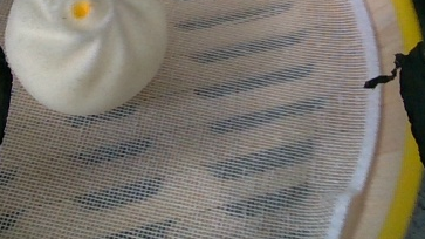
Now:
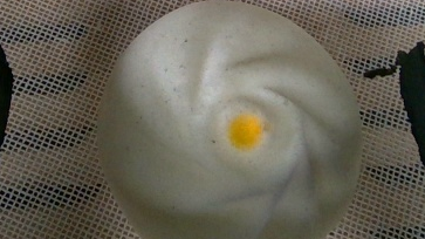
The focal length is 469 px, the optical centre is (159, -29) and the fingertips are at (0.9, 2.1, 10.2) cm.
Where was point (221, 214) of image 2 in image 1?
[72, 55]
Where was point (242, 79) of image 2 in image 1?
out of view
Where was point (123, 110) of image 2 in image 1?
[16, 20]
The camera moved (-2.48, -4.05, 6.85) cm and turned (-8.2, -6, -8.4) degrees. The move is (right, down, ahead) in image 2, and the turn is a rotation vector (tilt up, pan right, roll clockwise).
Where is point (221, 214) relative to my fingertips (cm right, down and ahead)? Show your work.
In image 1: (72, 55)
Lens distortion: small
With the camera's turn undone = (72, 55) rotated by (8.2, 6, 8.4) degrees = (117, -23)
Disparity in y = -23 - 214 = -237 px
Pixels from centre = -23 - (-29) = 6 px
Depth = (focal length * move down - pixels from centre * move ahead) / disparity = (469 * (-4.05) - 6 * 6.85) / (-237) = (-1899.45 - 41.1) / (-237) = -1940.55 / (-237) = 8.2 cm
Right of the camera = (x - centre x) * depth / focal length = (221 - 159) * 8.2 / 469 = 1.1 cm
Down from the camera = (y - centre y) * depth / focal length = (214 - (-29)) * 8.2 / 469 = 4.2 cm
From the fingertips = (right, down, depth) - fingertips = (1.1, 4.2, 8.2) - (0.9, 2.1, 10.2) = (0.2, 2.1, -2.0) cm
Between the fingers? maybe
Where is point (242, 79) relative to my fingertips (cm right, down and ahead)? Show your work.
In image 1: out of view, so can't triangulate
Depth by eye: about 8.8 cm
Right of the camera = (x - centre x) * depth / focal length = (242 - 159) * 8.8 / 469 = 1.6 cm
Down from the camera = (y - centre y) * depth / focal length = (79 - (-29)) * 8.8 / 469 = 2.0 cm
From the fingertips = (right, down, depth) - fingertips = (1.6, 2.0, 8.8) - (0.9, 2.1, 10.2) = (0.7, -0.1, -1.4) cm
Between the fingers? yes
